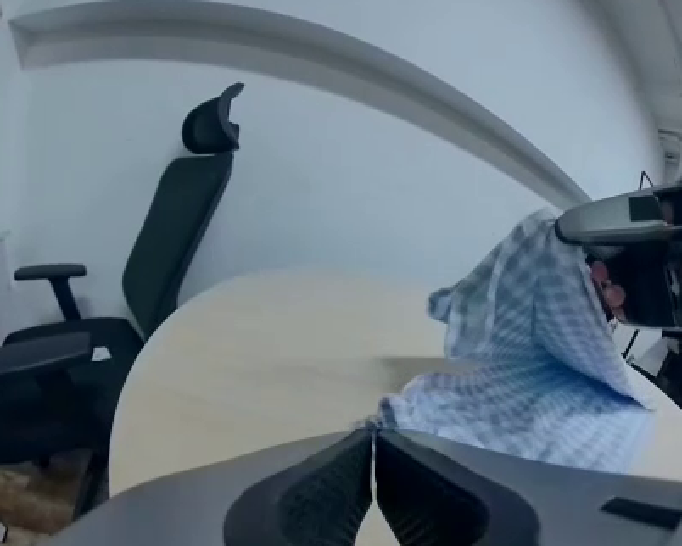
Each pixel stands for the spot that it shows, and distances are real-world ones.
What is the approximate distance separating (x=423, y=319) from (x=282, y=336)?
27.0cm

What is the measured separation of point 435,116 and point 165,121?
1.052 m

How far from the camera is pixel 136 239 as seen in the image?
762 millimetres

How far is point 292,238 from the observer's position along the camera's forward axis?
996mm

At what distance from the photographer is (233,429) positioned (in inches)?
6.48

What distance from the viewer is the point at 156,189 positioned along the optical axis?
0.786 meters

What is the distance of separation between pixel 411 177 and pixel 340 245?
0.433 meters

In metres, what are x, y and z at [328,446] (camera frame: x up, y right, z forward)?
(-0.065, -0.006, 0.083)

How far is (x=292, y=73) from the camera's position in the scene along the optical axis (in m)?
0.821

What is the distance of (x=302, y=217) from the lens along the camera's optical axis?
3.235 feet

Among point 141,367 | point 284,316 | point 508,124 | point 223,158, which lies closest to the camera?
point 141,367

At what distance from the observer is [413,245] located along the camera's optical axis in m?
1.171

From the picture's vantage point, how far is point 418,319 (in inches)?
17.75

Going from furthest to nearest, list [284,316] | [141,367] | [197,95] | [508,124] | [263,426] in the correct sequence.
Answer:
[508,124], [197,95], [284,316], [141,367], [263,426]

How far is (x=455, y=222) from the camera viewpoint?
47.69 inches

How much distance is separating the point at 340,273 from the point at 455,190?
0.836 meters

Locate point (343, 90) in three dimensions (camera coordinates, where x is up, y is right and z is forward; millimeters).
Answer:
(697, -4, 889)

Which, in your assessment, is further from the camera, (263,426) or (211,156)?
(211,156)

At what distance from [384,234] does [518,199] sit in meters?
0.919

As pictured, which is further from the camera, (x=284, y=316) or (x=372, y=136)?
(x=372, y=136)

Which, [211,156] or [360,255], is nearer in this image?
[211,156]

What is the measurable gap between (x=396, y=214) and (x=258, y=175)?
0.579m

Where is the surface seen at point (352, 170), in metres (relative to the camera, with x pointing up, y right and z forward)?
(0.406, 0.038, 0.990)
